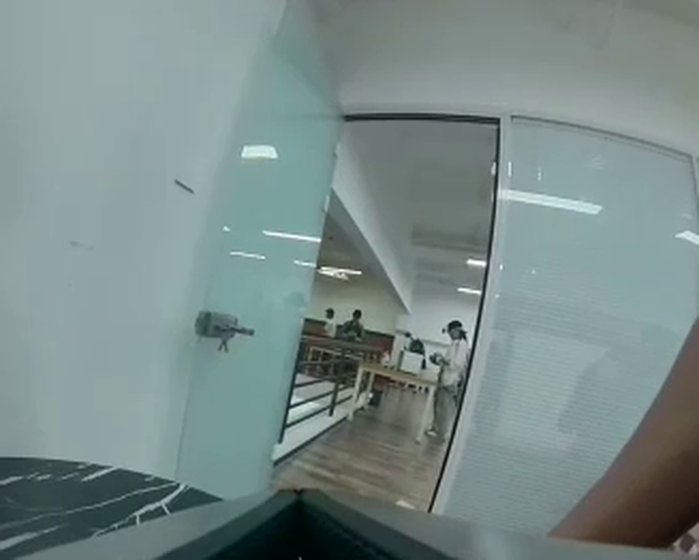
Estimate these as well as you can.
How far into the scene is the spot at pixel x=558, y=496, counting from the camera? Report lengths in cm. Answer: Estimated at 121.9 cm.
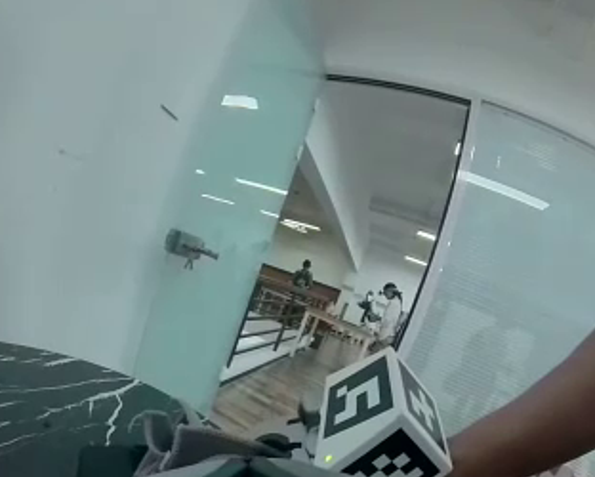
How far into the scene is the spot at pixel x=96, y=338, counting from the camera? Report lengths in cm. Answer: Estimated at 76.1 cm.
